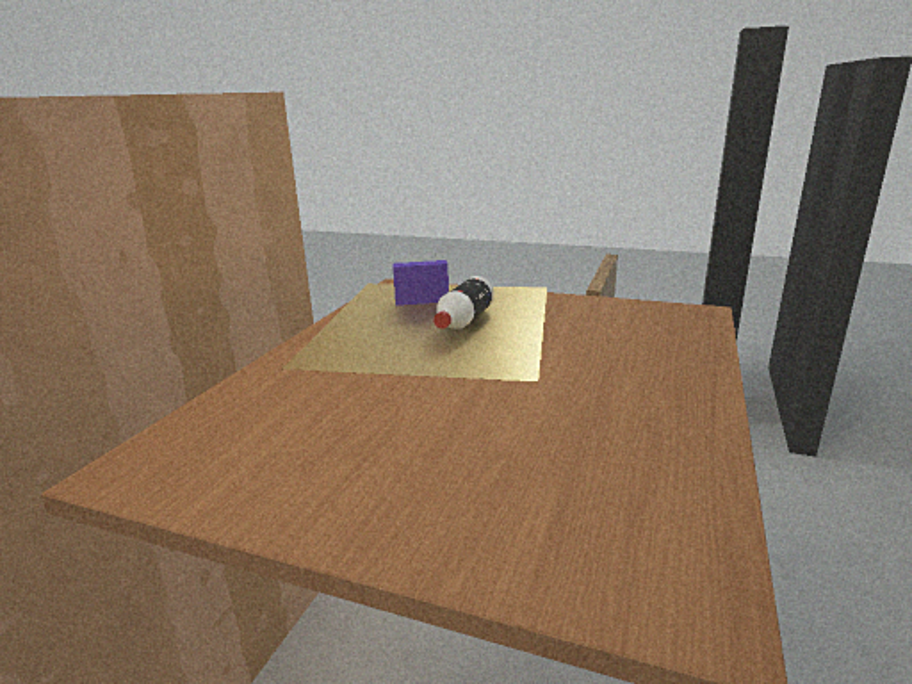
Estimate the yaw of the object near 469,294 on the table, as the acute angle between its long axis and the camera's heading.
26°.
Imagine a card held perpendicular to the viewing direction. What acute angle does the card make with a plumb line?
23°.
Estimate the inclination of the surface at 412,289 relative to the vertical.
0°.
